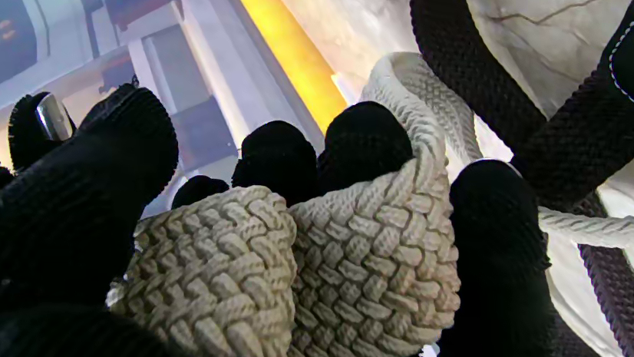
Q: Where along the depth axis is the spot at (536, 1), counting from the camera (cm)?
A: 17.7 centimeters
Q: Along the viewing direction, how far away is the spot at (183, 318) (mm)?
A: 72 millimeters
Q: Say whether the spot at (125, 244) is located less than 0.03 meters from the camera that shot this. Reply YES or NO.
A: NO
